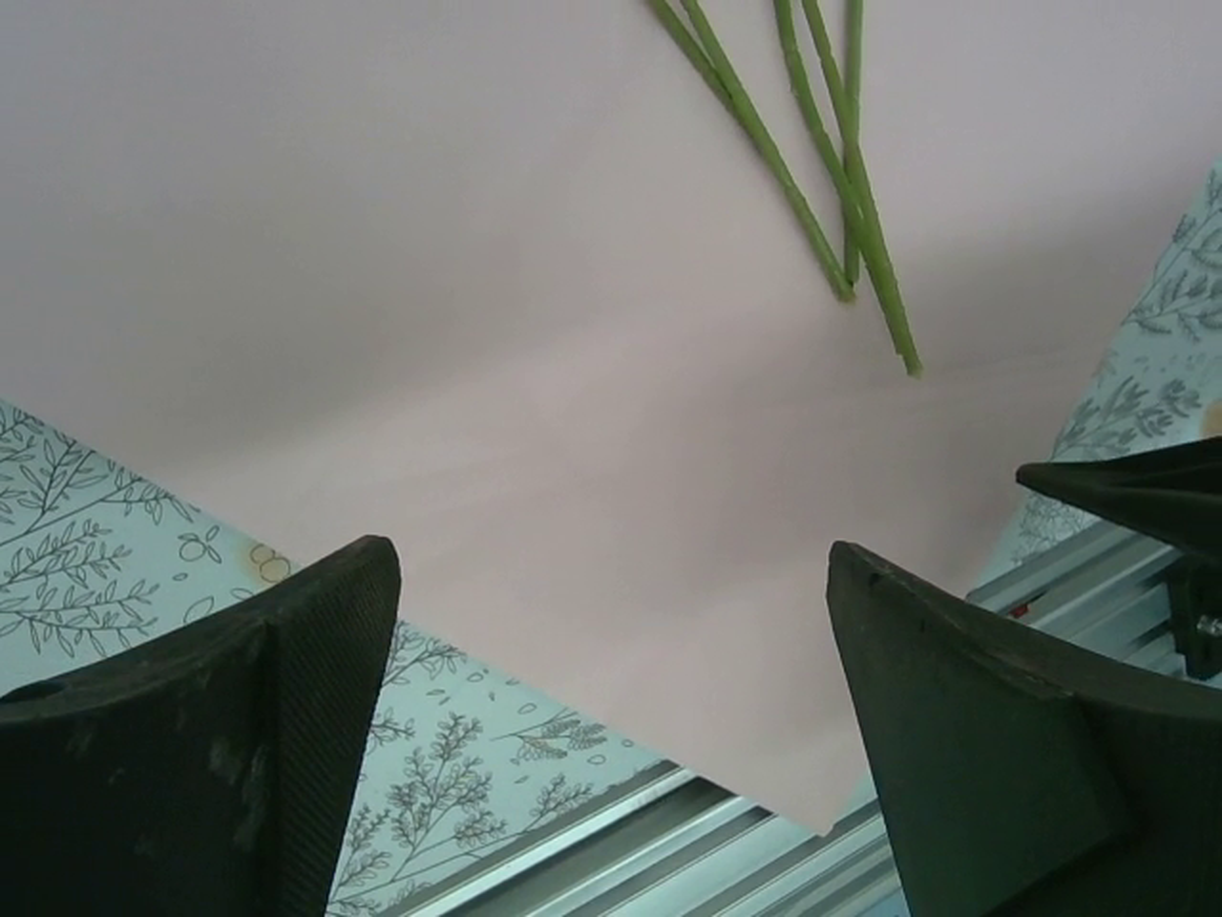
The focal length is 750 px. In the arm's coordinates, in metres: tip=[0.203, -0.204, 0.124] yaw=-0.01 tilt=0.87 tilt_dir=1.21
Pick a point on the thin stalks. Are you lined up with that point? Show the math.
Thin stalks: pixel (793, 190)
Spot straight below the gripper: (486, 493)
Offset right in the picture ≈ 0.114 m
Offset up in the picture ≈ 0.110 m
Picture right, in the arm's axes = (cos(yaw), sin(yaw)) = (cos(-0.01), sin(-0.01)) = (1.000, -0.010)
Picture up, in the arm's axes = (-sin(yaw), cos(yaw)) = (0.010, 1.000)
Move = offset right × picture right + offset up × picture up = 0.114 × (1.000, -0.010) + 0.110 × (0.010, 1.000) = (0.115, 0.109) m
Target = tip + move = (0.203, -0.204) + (0.115, 0.109) = (0.318, -0.095) m
Distance to move = √(0.115² + 0.109²) = 0.158 m
Lined up (within 0.02 m)? 0.158 ≥ 0.02, so no
